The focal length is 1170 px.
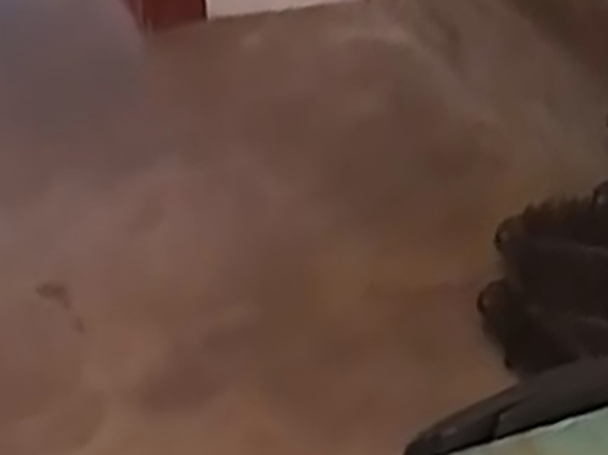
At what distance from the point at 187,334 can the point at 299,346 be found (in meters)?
0.159

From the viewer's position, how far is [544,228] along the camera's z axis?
1.614 metres

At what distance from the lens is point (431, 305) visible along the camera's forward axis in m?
1.741

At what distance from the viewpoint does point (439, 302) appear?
1.744 metres

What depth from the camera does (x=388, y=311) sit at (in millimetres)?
1816

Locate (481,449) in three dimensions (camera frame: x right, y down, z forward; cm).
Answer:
(9.9, 12.5, 64.8)

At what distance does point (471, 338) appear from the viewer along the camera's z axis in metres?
1.695

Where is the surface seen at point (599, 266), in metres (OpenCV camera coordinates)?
(0.411, 0.055, 1.599)

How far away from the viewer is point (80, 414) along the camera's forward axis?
1.561m

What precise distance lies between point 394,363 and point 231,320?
0.798 feet

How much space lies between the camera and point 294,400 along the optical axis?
63.85 inches

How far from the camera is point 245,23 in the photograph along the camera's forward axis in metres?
2.513

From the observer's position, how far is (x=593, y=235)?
62.53 inches

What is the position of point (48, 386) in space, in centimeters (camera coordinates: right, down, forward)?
(-34.0, 21.3, 158.9)
